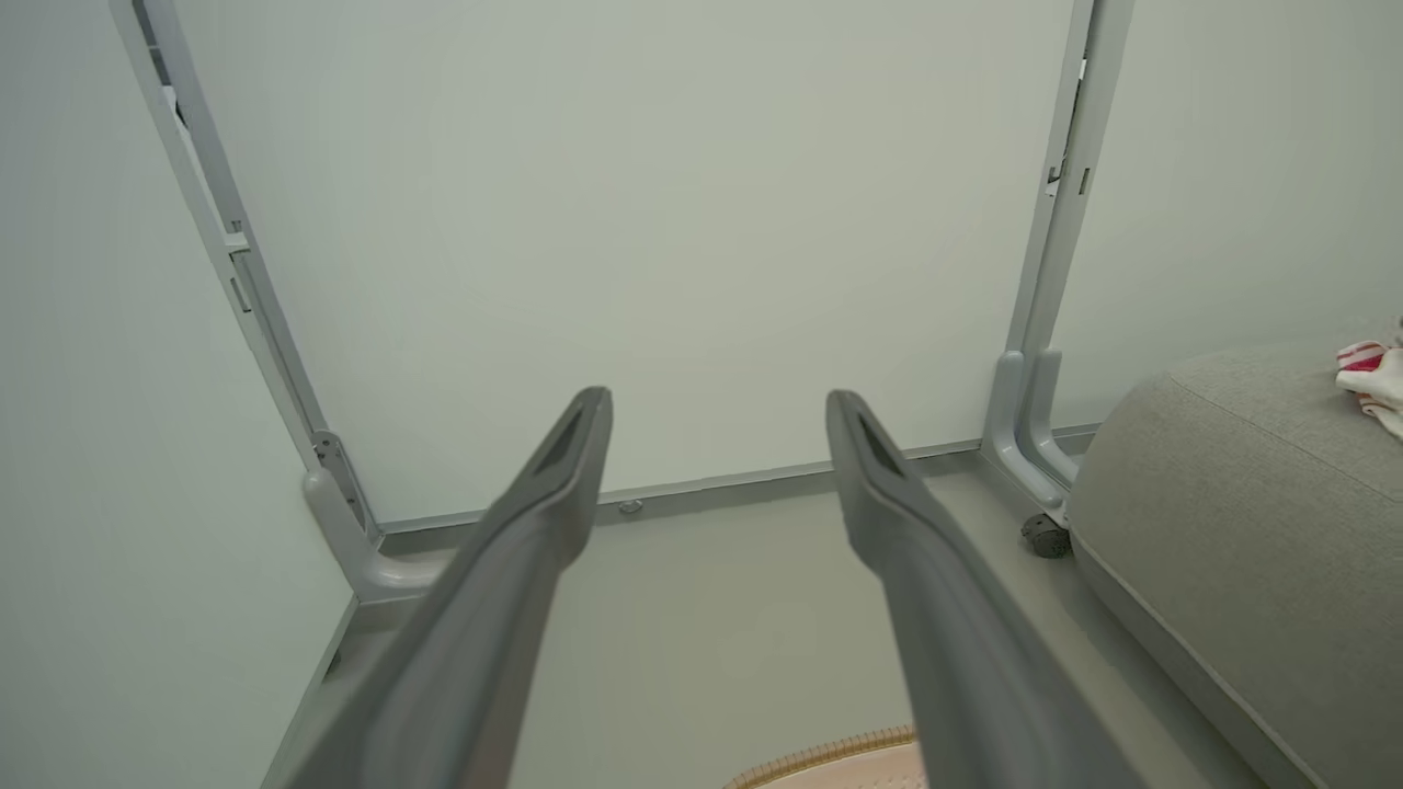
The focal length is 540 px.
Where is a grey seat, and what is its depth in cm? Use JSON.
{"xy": [1234, 511], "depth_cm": 42.8}
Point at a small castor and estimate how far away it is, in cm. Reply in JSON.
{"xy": [1045, 535], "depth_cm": 70.9}
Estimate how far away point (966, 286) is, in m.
0.718
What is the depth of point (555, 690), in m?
0.584
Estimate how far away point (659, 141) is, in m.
0.573
